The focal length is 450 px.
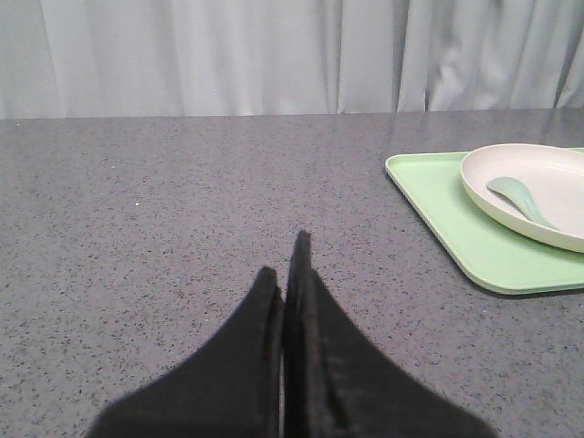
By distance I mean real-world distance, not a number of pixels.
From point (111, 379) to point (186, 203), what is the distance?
0.764 ft

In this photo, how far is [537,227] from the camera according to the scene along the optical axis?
429 millimetres

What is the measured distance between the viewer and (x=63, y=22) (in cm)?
64.7

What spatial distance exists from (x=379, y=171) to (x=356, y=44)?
0.256m

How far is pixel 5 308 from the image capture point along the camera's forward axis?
355 mm

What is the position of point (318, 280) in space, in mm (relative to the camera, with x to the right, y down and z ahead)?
(6, 20, 110)

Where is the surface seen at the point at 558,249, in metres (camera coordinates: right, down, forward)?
(0.264, 0.050, 0.448)

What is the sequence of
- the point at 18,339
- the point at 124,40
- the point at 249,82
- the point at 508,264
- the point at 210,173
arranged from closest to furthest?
the point at 18,339 → the point at 508,264 → the point at 210,173 → the point at 124,40 → the point at 249,82

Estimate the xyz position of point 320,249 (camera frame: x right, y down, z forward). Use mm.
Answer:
(27, 50, 436)

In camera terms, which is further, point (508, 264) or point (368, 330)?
point (508, 264)

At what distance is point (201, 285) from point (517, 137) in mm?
577

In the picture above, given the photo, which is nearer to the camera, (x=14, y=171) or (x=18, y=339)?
(x=18, y=339)

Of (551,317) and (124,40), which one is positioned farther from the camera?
(124,40)

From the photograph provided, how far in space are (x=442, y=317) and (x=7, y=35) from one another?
680 mm

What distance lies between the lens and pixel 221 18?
0.685 metres

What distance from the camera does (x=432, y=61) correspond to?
783 millimetres

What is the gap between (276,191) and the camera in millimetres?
537

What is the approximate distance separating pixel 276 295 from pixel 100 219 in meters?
0.411

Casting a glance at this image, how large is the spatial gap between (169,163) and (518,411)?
0.467 m

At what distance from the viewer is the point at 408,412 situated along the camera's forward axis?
0.060 metres

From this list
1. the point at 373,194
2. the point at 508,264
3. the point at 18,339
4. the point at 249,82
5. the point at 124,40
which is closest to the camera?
the point at 18,339

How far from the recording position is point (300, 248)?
0.421ft

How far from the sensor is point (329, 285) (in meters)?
0.391
